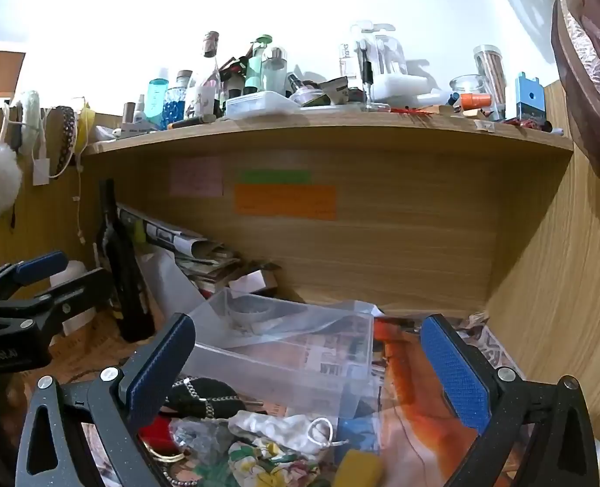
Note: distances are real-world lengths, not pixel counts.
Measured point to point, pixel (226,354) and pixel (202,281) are 21 cm apart.
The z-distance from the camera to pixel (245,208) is 53 cm.
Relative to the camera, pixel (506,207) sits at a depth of 37 cm.
